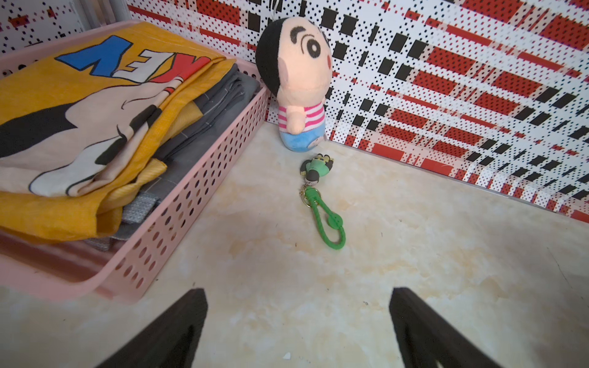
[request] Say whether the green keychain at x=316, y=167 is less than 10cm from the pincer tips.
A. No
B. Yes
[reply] A. No
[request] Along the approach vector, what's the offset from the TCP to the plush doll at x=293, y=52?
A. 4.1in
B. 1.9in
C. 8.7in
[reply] C. 8.7in
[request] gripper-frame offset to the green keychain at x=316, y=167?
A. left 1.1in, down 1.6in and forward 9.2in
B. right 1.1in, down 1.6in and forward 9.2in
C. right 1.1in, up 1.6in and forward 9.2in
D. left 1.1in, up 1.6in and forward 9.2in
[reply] B. right 1.1in, down 1.6in and forward 9.2in
